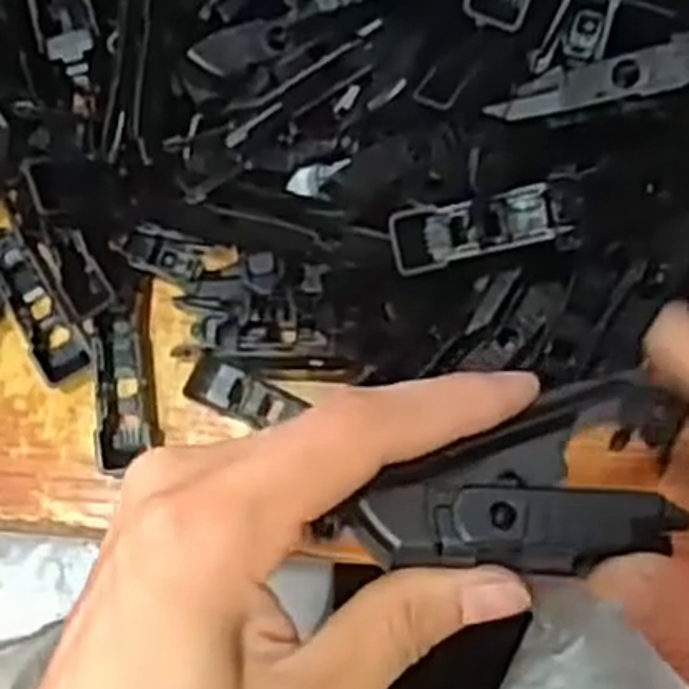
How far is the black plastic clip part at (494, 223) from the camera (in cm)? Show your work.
Edge pixels: (389, 245), (576, 208)
True span ~ 5.6 cm
Span in pixels = sqrt((576 - 389)**2 + (245 - 208)**2) = 191 px
Focal length ~ 1100 px
Distance = focal length * true span / span in pixels = 1100 * 5.6 / 191 = 32.3 cm
